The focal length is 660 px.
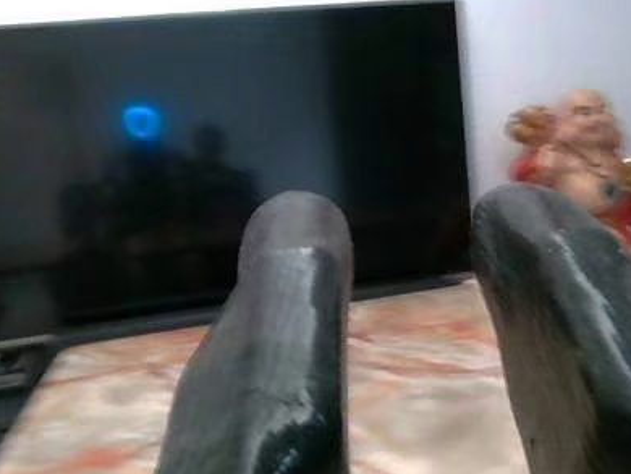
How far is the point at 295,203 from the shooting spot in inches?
3.75

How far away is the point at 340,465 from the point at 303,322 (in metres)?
0.015

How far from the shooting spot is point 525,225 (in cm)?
8.2

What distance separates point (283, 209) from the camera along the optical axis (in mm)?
93

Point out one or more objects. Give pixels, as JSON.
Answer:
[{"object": "dark television", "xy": [199, 148]}]

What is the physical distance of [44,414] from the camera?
67.1 cm

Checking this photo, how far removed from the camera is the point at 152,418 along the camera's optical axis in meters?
0.630

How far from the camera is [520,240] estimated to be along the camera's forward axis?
81 mm

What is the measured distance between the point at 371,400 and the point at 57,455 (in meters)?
0.283

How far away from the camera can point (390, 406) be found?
58.7 cm

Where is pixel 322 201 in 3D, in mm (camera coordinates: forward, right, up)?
(98, 1, 5)

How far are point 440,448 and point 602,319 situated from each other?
0.470 meters

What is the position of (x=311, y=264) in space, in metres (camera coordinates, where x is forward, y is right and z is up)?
(0.076, 0.000, -0.003)

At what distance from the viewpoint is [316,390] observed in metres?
0.062
